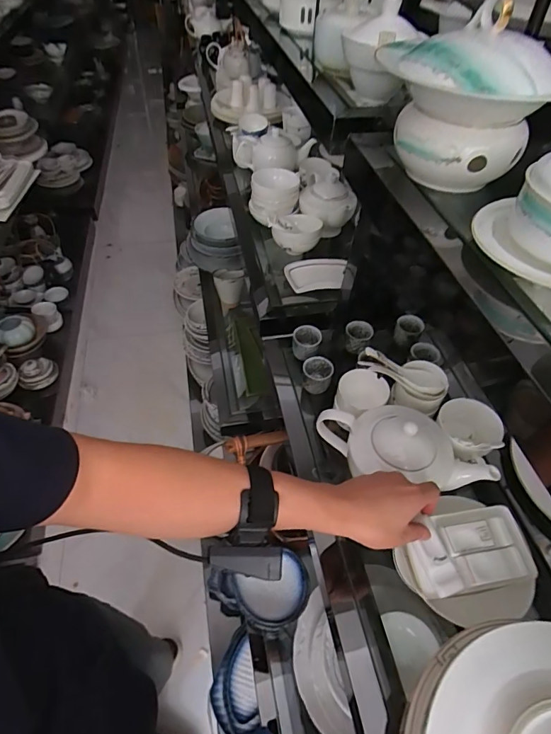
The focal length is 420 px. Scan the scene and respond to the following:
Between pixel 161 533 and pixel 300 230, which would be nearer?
pixel 161 533

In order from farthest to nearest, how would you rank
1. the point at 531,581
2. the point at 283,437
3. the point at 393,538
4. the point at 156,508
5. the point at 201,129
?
the point at 201,129 > the point at 283,437 > the point at 531,581 > the point at 393,538 > the point at 156,508

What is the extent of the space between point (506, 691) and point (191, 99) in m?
2.610

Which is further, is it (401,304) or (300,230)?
(300,230)

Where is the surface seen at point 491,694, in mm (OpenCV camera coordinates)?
(194, 294, 377)

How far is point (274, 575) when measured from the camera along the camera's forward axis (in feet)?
1.274

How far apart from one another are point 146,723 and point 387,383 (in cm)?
50.5

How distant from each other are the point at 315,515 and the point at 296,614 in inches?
18.98

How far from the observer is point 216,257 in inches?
54.14

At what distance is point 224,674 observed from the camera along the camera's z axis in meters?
1.067

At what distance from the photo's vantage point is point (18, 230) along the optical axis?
233.0 cm

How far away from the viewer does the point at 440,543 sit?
0.483 metres

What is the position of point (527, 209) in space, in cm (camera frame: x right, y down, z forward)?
(19.9, -12.4, 33.5)

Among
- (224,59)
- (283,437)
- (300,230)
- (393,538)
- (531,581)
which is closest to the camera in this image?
(393,538)

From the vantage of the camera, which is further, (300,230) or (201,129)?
(201,129)

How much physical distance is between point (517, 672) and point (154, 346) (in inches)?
75.90

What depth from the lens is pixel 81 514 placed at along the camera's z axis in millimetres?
354

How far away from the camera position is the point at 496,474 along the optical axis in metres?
0.524

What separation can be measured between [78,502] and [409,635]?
0.554m

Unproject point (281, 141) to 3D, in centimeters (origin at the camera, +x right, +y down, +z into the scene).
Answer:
(1.5, -57.6, 108.8)

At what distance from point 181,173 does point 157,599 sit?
91.49 inches

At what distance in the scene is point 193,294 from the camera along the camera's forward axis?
192.2 cm

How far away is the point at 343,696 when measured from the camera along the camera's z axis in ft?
2.097
